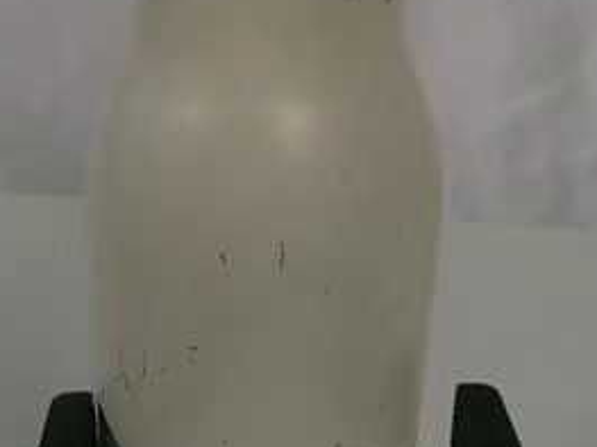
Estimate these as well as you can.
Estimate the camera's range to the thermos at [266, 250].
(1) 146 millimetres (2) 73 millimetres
1
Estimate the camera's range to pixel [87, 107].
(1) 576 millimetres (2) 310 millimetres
1
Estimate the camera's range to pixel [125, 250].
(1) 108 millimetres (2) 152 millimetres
2
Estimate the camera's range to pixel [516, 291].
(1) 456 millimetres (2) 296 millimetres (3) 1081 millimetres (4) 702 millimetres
1
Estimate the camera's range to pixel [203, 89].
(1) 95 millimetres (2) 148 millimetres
2
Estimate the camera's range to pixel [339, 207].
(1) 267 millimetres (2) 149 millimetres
2
